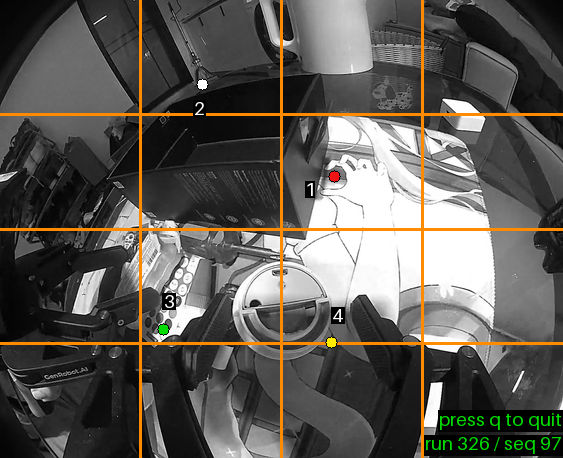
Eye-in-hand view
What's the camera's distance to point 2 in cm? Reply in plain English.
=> Along the camera's viewing axis, point 2 is 170.8 cm out.
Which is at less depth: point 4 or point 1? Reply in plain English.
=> For point 4 versus point 1, closer to the camera is point 4.
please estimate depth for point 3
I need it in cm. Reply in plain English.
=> Measured from the camera, point 3 is 13.5 cm away.
